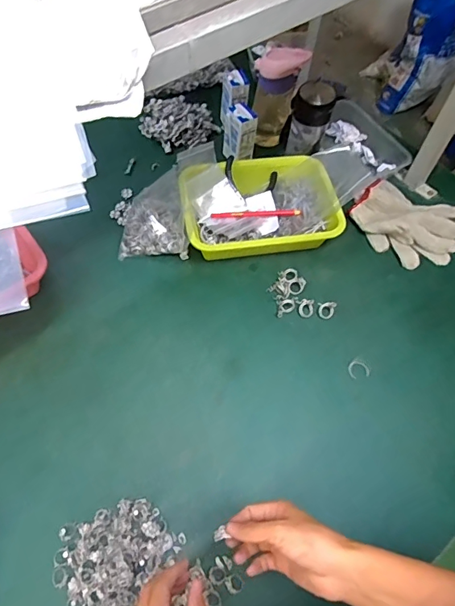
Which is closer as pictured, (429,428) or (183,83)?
(429,428)

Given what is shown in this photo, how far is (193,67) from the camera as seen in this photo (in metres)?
0.379

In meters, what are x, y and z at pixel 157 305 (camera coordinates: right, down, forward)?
(-0.118, 0.004, 0.750)

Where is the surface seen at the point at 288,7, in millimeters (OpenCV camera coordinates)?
(54, -262, 405)

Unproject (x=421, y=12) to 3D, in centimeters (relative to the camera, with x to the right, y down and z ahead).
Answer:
(84.5, -127.3, 204.0)

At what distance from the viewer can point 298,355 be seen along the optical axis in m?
0.722

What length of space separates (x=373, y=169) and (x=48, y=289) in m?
0.688

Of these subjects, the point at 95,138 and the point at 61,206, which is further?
the point at 95,138

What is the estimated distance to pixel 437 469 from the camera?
0.649m

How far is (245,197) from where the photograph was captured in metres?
0.867

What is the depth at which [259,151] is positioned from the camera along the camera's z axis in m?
0.937

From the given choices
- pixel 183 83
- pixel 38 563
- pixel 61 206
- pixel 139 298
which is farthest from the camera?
pixel 183 83

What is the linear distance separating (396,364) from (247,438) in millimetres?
266

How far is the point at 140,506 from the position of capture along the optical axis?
584mm

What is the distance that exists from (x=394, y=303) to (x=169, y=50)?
588 millimetres

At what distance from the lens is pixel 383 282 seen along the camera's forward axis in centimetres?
81.4

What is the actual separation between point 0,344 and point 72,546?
1.047 feet

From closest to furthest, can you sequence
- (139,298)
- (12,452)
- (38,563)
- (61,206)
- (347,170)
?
1. (61,206)
2. (38,563)
3. (12,452)
4. (139,298)
5. (347,170)

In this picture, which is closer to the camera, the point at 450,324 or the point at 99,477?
the point at 99,477

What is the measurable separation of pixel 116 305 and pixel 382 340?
43.9 cm

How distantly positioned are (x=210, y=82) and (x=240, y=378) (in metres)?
0.725

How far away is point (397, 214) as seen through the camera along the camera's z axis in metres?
0.862

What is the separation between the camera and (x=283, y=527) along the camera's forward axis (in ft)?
1.342
